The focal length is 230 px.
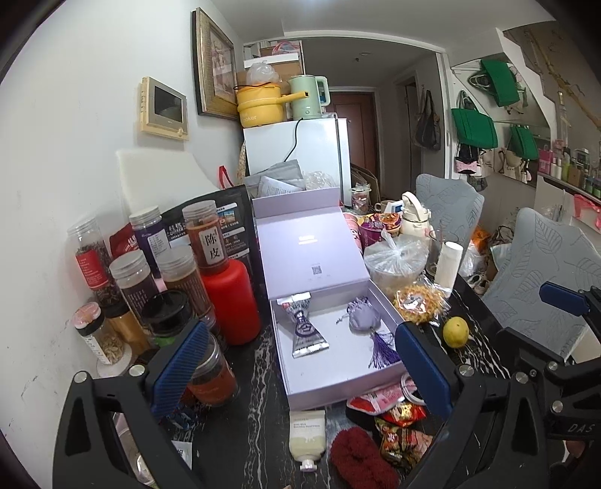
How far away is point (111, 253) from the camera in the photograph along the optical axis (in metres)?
0.307

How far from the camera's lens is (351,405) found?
27.4cm

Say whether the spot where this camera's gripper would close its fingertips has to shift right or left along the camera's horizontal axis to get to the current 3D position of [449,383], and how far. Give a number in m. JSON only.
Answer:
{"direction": "right", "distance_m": 0.052}

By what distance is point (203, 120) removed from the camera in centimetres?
71.5

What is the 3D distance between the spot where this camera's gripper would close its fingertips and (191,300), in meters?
0.237

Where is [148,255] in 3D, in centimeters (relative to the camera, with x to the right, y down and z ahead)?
(-25.3, 0.2, 32.9)

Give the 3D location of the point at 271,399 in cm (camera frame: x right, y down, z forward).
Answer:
(-4.4, 23.1, 31.6)

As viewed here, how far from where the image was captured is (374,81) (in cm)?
262.1

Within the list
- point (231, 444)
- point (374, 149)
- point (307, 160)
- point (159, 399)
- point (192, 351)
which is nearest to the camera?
point (159, 399)

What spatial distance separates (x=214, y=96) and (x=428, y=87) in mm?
2120

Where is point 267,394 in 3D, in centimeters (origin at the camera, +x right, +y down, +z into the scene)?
(-5.1, 22.8, 32.5)

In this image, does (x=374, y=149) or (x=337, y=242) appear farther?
(x=374, y=149)

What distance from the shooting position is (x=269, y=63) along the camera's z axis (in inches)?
37.53

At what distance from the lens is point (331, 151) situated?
104.5cm

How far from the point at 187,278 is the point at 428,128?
2.404m

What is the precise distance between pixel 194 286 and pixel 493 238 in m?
2.243

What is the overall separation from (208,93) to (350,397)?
0.966m

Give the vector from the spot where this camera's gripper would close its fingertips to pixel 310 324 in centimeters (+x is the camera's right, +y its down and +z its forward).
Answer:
(2.1, 9.3, 27.7)

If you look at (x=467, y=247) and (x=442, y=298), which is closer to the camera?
(x=442, y=298)

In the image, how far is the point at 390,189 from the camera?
3.522m

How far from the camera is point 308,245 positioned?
0.528 metres

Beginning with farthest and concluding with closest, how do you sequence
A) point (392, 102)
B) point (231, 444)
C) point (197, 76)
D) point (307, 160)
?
point (392, 102) > point (307, 160) > point (197, 76) > point (231, 444)

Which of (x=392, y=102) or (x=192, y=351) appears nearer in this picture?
(x=192, y=351)

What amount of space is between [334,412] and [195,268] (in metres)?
0.297

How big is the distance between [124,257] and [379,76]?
3534mm

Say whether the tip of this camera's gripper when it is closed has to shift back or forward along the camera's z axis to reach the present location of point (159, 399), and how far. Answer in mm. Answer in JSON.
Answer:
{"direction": "back", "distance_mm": 73}

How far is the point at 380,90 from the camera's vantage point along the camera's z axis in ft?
9.490
